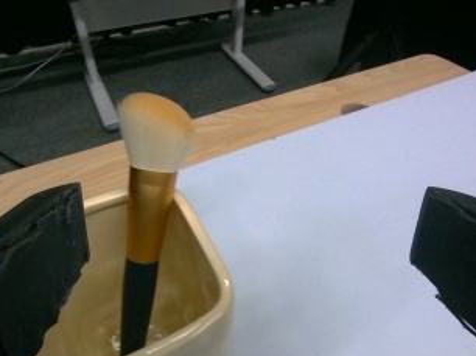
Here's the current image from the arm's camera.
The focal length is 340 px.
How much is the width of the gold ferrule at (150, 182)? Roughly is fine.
2 centimeters
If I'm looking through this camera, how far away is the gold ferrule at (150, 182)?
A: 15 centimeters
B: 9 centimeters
A
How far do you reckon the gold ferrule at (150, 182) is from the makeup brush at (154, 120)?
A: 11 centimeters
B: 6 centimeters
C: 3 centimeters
C
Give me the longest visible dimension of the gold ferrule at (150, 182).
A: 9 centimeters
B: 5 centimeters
B
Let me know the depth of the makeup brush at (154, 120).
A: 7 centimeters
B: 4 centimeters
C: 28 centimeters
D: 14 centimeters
D
